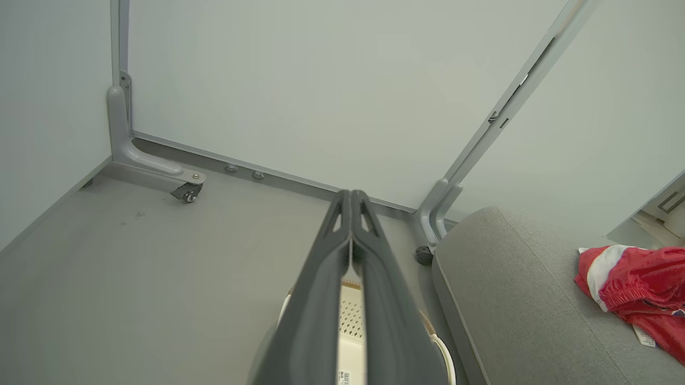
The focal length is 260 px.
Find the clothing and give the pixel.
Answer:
[637,286]

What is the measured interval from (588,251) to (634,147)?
2.452ft

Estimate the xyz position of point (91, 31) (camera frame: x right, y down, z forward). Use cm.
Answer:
(-42.9, -26.0, 41.6)

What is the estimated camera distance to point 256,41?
60.5 centimetres

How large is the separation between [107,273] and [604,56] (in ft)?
4.34

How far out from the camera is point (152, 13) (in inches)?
21.49

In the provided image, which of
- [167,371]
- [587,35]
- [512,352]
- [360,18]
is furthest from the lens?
[587,35]

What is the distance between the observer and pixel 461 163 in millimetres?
873

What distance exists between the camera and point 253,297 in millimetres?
564

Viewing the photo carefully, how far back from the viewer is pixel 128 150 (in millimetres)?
591

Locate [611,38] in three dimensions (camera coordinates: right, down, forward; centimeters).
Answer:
(73.3, -39.8, 67.1)

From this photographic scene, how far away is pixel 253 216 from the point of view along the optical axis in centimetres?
74.3

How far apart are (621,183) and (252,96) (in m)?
1.40

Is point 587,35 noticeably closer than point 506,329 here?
No

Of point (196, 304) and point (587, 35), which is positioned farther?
point (587, 35)

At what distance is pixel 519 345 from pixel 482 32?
0.70 m

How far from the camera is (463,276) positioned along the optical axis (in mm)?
625

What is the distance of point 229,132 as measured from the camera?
0.73 meters
